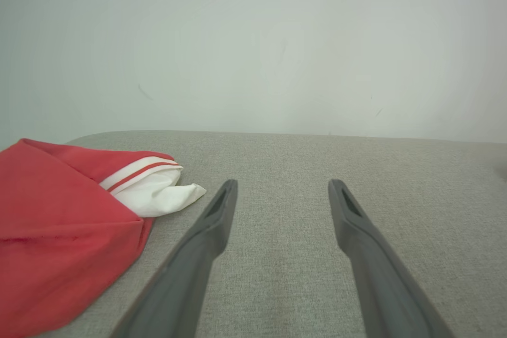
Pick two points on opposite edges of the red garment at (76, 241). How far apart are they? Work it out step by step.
Physical span ≈ 12.7 cm
Edges: (76, 147), (76, 316)
Span in pixels = 316 − 147 = 169 px
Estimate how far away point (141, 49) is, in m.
0.452
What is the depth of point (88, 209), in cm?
16.2
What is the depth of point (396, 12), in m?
0.459
